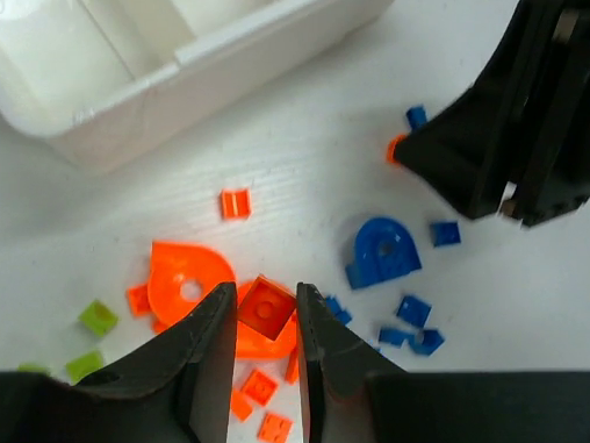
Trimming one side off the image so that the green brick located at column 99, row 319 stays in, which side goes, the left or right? right
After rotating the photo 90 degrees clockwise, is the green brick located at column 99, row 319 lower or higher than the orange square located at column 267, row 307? higher
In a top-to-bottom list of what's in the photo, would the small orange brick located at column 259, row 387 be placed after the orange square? yes
